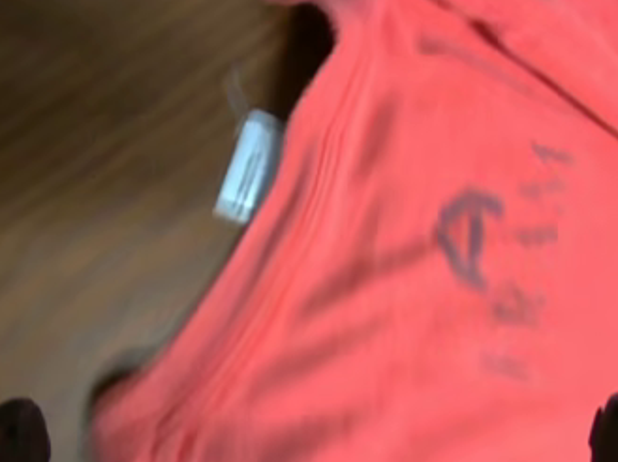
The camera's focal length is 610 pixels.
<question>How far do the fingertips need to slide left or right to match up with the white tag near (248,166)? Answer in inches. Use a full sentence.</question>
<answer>In the left-right direction, the white tag near (248,166) is displaced from the claw by 0.9 in to the left.</answer>
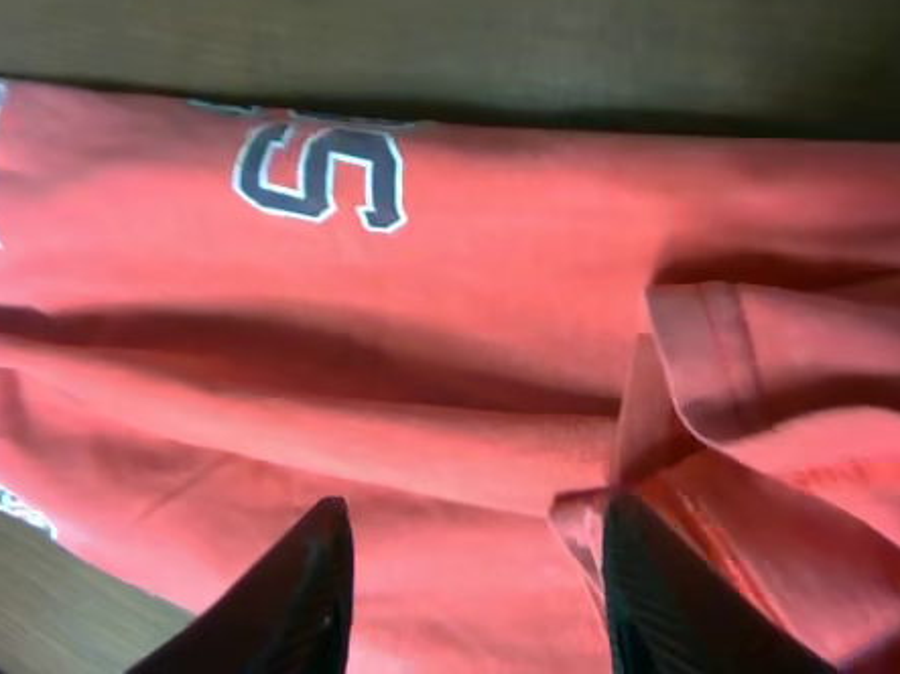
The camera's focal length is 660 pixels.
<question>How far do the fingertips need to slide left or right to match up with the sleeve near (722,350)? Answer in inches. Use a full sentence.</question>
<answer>In the left-right direction, the sleeve near (722,350) is displaced from the claw by 2.0 in to the right.</answer>
